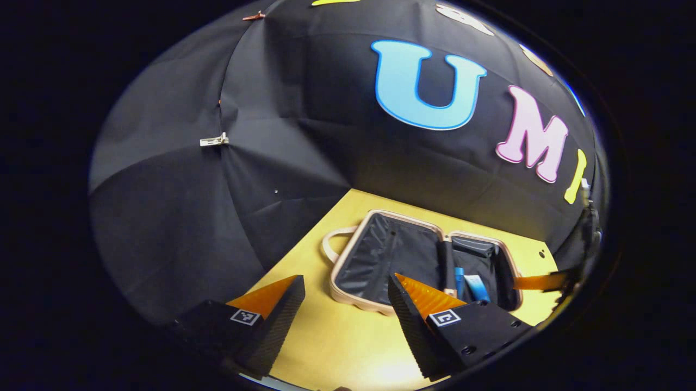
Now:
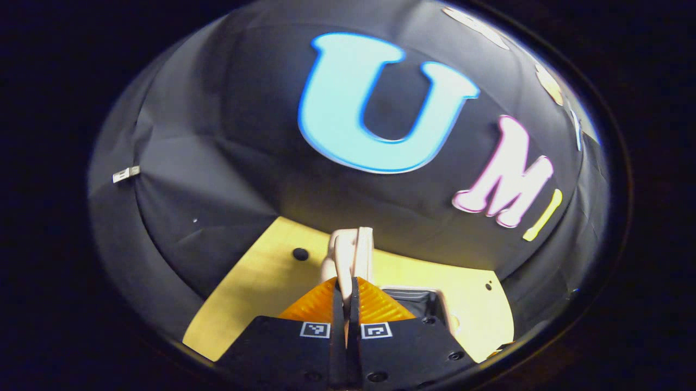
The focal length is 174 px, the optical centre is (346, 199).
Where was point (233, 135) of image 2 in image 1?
[318, 114]
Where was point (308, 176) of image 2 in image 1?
[383, 141]
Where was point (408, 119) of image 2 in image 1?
[448, 92]
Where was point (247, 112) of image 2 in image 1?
[330, 95]
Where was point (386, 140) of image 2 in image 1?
[437, 107]
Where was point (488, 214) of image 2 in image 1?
[528, 165]
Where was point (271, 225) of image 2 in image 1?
[344, 196]
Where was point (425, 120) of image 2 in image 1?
[457, 91]
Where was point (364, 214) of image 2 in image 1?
[425, 172]
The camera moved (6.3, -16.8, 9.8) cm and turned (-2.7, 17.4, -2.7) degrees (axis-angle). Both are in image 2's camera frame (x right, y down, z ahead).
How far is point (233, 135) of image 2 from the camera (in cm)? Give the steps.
In image 1: (318, 114)
Lens distortion: too large to triangulate
Estimated depth ~ 34.7 cm
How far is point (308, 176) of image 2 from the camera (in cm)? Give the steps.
In image 1: (383, 141)
Lens distortion: too large to triangulate
Estimated depth ~ 41.5 cm
